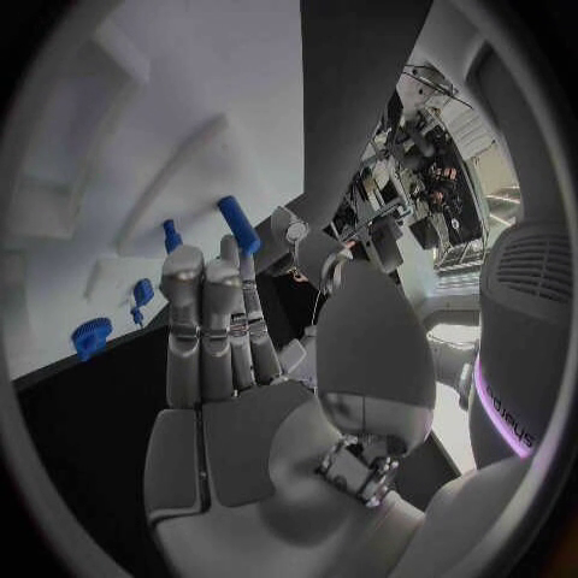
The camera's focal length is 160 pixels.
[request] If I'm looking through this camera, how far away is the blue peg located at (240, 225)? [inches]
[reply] Roughly 4.8 in from the viewpoint.
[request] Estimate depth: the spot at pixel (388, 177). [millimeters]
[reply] Around 1142 mm.
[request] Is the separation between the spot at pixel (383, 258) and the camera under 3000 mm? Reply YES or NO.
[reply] YES
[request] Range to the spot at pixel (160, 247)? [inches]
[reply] It's 4.8 in away.
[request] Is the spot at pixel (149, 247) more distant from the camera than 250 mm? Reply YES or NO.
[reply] NO
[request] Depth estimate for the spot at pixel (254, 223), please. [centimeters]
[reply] The spot at pixel (254, 223) sits about 22.2 cm away.
